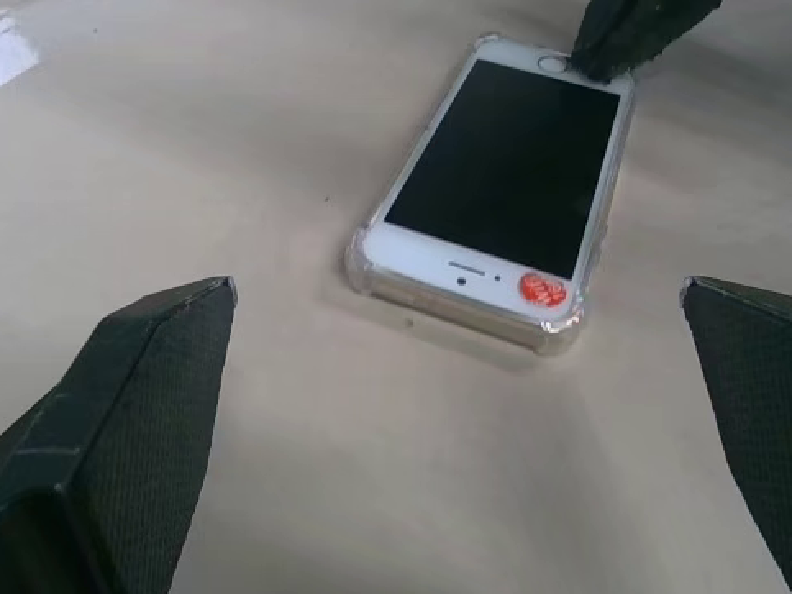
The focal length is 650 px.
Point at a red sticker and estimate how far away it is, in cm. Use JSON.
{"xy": [545, 292], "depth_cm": 14.7}
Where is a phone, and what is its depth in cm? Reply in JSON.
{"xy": [484, 235], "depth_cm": 15.9}
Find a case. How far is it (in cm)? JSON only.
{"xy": [550, 337], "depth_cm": 13.9}
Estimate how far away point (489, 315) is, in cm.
14.3
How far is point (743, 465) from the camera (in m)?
0.085
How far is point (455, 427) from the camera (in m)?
0.127
